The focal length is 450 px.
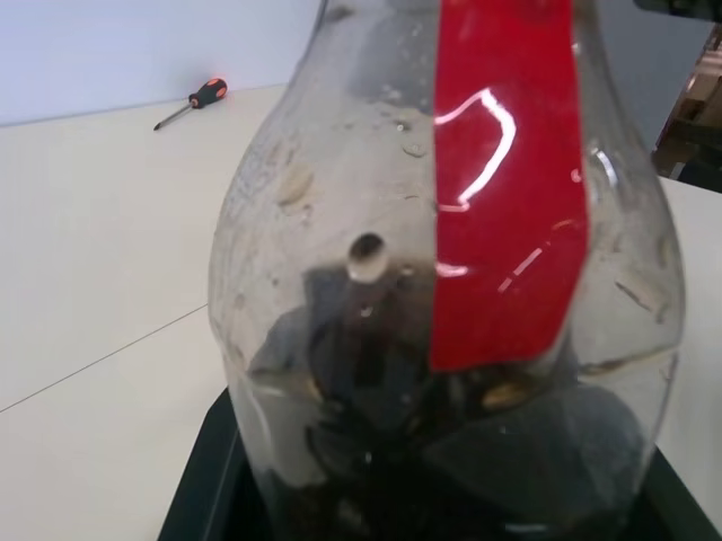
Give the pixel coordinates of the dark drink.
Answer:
(451, 462)

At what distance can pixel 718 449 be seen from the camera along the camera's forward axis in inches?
8.87

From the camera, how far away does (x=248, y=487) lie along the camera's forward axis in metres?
0.06

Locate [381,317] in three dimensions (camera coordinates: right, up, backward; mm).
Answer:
(5, -12, -116)

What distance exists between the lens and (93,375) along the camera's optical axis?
0.22 meters

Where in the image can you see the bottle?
(451, 283)

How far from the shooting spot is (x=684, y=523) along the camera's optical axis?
0.06 m

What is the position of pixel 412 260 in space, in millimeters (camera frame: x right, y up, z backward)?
(14, 3, -127)

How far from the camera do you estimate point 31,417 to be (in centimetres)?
20.0

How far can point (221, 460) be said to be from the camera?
6.4cm

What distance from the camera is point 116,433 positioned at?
199 mm

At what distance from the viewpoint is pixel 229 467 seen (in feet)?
0.21
